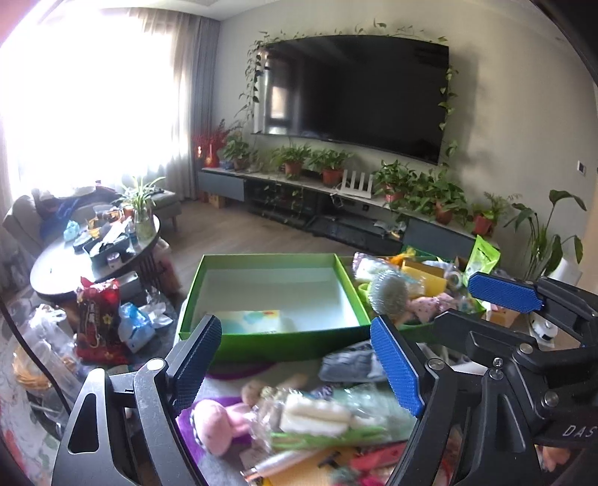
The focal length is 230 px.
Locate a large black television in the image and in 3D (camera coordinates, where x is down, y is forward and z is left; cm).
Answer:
(355, 93), at (-116.3, 132.0, -41.8)

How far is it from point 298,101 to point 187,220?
4.770ft

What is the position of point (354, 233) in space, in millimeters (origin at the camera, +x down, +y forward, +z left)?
(-158, 1609, -405)

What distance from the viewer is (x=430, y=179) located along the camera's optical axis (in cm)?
128.6

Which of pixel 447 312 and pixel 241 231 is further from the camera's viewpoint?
pixel 241 231

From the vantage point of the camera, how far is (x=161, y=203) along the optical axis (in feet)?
4.986

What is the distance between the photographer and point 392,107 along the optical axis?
4.062ft

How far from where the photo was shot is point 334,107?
4.765 feet

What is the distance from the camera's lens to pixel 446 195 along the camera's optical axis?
1.123 m

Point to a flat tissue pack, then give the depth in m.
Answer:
(250, 322), 0.362 m

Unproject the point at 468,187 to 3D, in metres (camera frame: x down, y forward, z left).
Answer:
(-0.480, 1.242, -1.204)

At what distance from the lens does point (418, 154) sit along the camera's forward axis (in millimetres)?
1305

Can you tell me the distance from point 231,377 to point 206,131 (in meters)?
2.566

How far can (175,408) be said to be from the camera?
5.7 centimetres

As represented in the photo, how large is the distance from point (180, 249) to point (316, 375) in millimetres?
1553

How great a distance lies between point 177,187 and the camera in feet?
7.405

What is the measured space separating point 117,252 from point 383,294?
0.838 meters

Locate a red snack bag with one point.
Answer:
[99, 322]

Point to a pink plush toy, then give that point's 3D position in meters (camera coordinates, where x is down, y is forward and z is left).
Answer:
(221, 421), at (0.176, 0.189, 0.081)

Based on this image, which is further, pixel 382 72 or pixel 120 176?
pixel 120 176

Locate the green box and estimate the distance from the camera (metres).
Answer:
(269,342), 0.289 metres
